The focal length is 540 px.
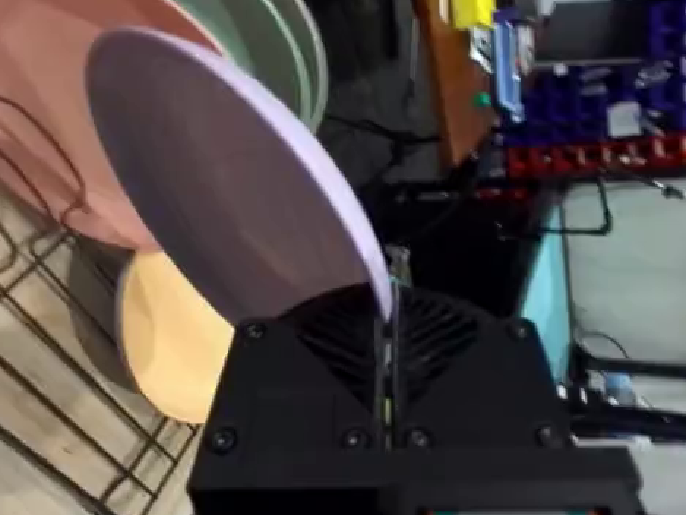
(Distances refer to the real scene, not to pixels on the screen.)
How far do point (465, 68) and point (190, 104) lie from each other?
140.9cm

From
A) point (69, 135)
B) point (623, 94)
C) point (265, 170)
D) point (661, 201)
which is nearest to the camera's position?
point (265, 170)

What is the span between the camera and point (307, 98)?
33.6cm

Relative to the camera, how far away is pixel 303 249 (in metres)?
0.220

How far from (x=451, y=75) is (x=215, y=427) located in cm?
137.9

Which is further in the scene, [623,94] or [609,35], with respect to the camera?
[623,94]

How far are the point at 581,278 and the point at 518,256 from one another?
2.613 feet

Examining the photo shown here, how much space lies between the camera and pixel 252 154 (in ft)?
0.676

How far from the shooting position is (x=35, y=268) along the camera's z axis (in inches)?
14.22

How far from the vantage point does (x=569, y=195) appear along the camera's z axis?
2.190m

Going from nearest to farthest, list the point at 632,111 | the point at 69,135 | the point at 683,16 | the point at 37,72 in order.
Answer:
the point at 37,72 < the point at 69,135 < the point at 632,111 < the point at 683,16

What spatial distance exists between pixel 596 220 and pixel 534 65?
68.7 cm

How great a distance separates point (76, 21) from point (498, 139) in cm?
352.3

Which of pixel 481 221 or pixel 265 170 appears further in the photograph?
pixel 481 221

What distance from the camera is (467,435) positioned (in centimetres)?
12.1

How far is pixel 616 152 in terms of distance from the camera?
326.0 cm

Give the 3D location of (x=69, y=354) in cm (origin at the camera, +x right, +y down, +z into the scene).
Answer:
(-18.5, 6.6, 37.9)

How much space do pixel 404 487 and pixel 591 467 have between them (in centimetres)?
3.8

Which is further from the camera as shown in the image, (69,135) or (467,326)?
(69,135)

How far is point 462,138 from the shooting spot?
4.760 feet

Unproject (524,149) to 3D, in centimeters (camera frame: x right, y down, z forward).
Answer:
(122.3, -72.6, 352.3)

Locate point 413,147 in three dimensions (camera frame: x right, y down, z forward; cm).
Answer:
(39.7, -62.3, 298.9)

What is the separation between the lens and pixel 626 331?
2.481 meters
